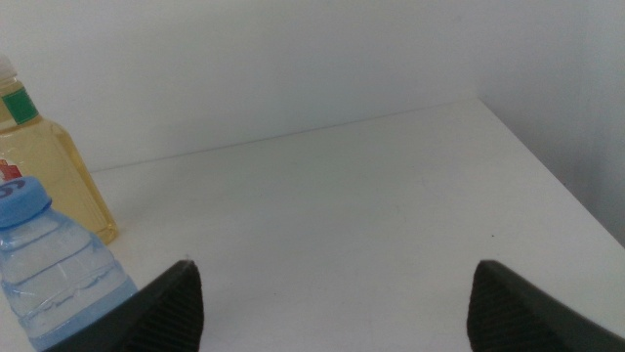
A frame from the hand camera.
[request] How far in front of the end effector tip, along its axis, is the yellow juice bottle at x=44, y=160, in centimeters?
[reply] Around 29.1 cm forward.
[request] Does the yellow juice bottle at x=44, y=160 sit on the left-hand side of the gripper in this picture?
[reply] Yep.
